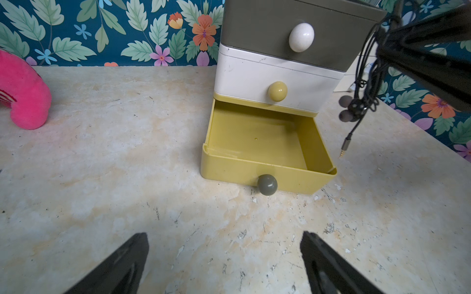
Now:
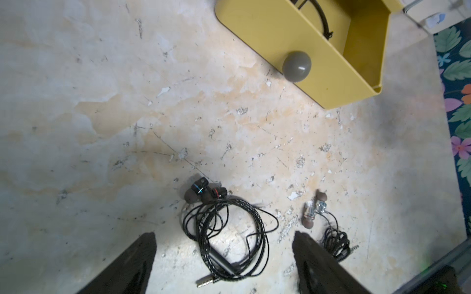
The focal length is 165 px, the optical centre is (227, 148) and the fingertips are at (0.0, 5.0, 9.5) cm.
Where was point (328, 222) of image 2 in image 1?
out of view
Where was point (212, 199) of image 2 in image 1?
out of view
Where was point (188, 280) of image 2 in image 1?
out of view
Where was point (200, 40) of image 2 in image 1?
[196, 197]
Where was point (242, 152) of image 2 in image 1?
[256, 273]
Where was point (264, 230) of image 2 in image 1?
out of view
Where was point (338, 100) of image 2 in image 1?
[314, 186]
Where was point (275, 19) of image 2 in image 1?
[238, 167]
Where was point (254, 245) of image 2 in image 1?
out of view
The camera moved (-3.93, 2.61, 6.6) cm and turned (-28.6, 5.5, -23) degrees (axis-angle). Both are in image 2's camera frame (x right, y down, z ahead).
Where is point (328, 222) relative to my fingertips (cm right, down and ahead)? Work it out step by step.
Same point in image 1: out of view, so can't triangulate
Estimated depth ≈ 20.6 cm
Right of the camera ≈ 12.6 cm
Down from the camera ≈ 8.7 cm
From the fingertips = (right, down, depth) − fingertips = (12.6, 8.7, 20.6) − (0.0, 5.0, 9.5) = (12.6, 3.7, 11.1) cm
Between the fingers? no
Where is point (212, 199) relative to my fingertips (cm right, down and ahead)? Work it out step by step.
Same point in image 1: out of view, so can't triangulate
Estimated depth ≈ 14.6 cm
Right of the camera ≈ -1.4 cm
Down from the camera ≈ 4.2 cm
From the fingertips = (right, down, depth) − fingertips = (-1.4, 4.2, 14.6) − (0.0, 5.0, 9.5) = (-1.4, -0.8, 5.1) cm
Between the fingers? no
